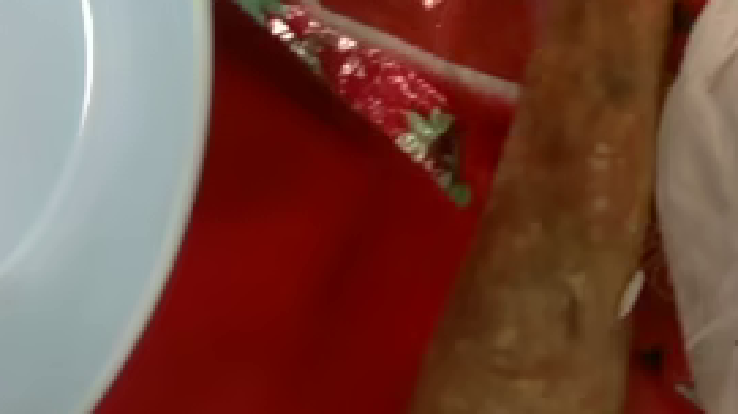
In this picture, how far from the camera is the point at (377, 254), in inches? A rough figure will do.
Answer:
5 inches
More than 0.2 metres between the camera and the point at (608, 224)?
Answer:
no
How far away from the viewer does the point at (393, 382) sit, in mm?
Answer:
142 millimetres
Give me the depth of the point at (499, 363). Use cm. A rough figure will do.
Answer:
12 centimetres
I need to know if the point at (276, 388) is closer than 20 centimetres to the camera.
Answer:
yes
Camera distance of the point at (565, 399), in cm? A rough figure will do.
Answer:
12 centimetres
